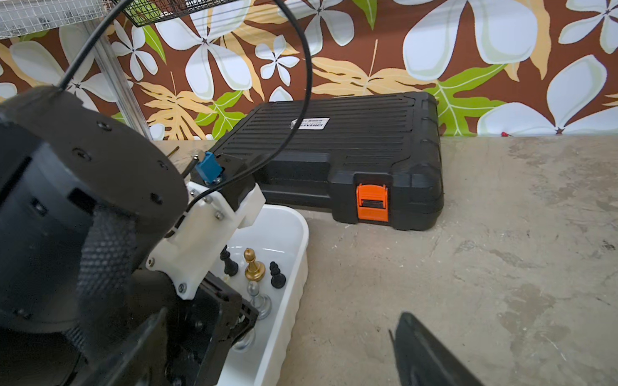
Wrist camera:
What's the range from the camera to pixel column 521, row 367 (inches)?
9.9 inches
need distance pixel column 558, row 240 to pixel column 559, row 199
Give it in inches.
2.8 inches
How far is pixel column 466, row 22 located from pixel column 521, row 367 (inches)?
17.4 inches
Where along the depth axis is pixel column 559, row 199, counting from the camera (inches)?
15.0 inches
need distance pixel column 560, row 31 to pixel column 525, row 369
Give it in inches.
17.6 inches
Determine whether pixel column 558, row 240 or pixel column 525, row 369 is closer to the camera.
Pixel column 525, row 369
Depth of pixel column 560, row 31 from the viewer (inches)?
17.4 inches
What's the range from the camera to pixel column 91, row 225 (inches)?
3.2 inches
